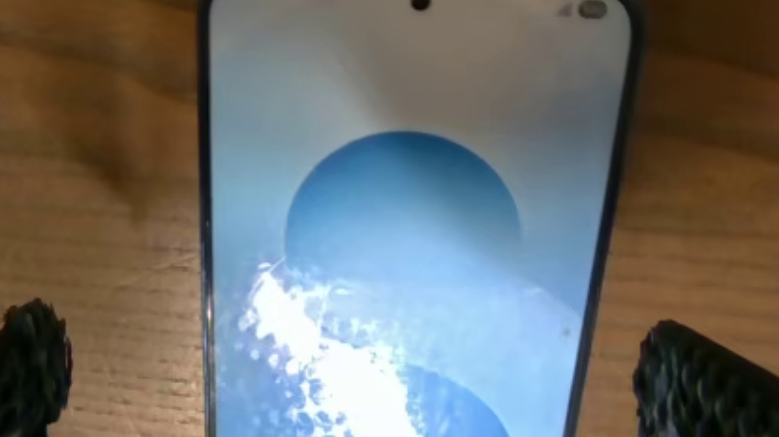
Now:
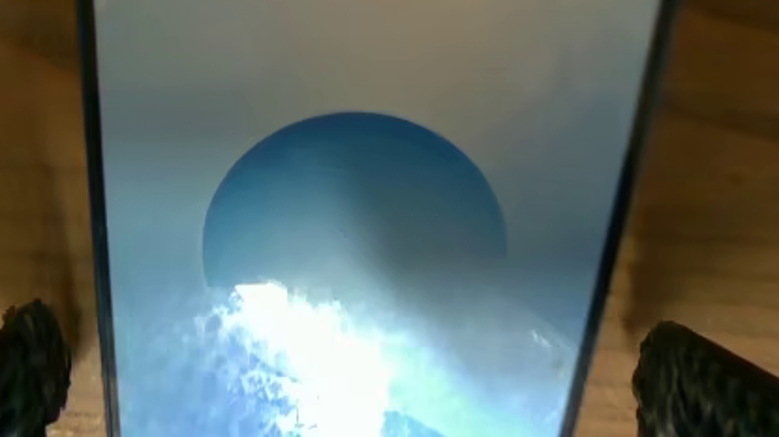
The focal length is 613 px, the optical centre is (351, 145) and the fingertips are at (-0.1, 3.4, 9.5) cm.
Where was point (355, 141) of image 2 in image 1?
[404, 153]
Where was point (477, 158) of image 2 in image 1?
[496, 167]
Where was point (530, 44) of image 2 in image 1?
[532, 79]
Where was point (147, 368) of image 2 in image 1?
[238, 336]
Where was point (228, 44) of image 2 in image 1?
[306, 82]
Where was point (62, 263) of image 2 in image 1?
[172, 254]
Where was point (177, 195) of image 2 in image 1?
[266, 197]
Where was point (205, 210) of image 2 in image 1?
[287, 209]
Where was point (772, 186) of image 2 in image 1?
[739, 188]
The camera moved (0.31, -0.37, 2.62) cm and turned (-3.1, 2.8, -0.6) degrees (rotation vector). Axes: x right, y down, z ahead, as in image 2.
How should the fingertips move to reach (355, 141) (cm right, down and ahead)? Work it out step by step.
Same point in image 1: (404, 153)
Lens distortion: small
Without the rotation = (404, 153) rotated by (3.1, -2.8, 0.6) degrees = (374, 120)
Disparity in y = 120 - 141 = -21 px
Pixels from centre = 120 - 145 = -25 px
Depth = (focal length * move down - pixels from centre * move ahead) / disparity = (613 * (-0.37) - (-25) * 2.62) / (-21) = (-226.81 - (-65.5)) / (-21) = -161.31 / (-21) = 7.7 cm
Right of the camera = (x - centre x) * depth / focal length = (355 - 351) * 7.7 / 613 = 0.1 cm
Down from the camera = (y - centre y) * depth / focal length = (141 - 145) * 7.7 / 613 = -0.1 cm
Offset = (right, down, depth) - fingertips = (0.1, -0.1, 7.7) - (-0.1, 3.4, 9.5) = (0.2, -3.5, -1.8) cm
Between the fingers? no
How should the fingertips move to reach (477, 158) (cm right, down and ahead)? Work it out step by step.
Same point in image 1: (496, 167)
Lens distortion: small
Without the rotation = (496, 167) rotated by (3.1, -2.8, 0.6) degrees = (465, 135)
Disparity in y = 135 - 158 = -23 px
Pixels from centre = 135 - 145 = -10 px
Depth = (focal length * move down - pixels from centre * move ahead) / disparity = (613 * (-0.37) - (-10) * 2.62) / (-23) = (-226.81 - (-26.2)) / (-23) = -200.61 / (-23) = 8.7 cm
Right of the camera = (x - centre x) * depth / focal length = (477 - 351) * 8.7 / 613 = 1.8 cm
Down from the camera = (y - centre y) * depth / focal length = (158 - 145) * 8.7 / 613 = 0.2 cm
Offset = (right, down, depth) - fingertips = (1.8, 0.2, 8.7) - (-0.1, 3.4, 9.5) = (1.9, -3.2, -0.8) cm
Between the fingers? no
